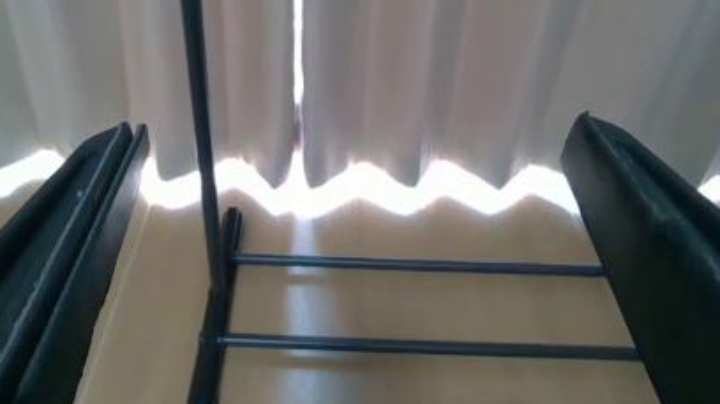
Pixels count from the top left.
When you look at this picture and think about how far things are from the camera, which would you say is nearer, the surface at (59, 136) or the surface at (9, 22)? The surface at (9, 22).
In this picture, how far from the camera is the surface at (46, 119) in centimeters? About 107.2 cm.
Work out how far the surface at (521, 115) is from the camera's viewpoint. I need it in centimeters. About 106.7 cm.
Looking at this photo, what's the depth of the surface at (449, 293) in centimeters? About 100.5 cm.
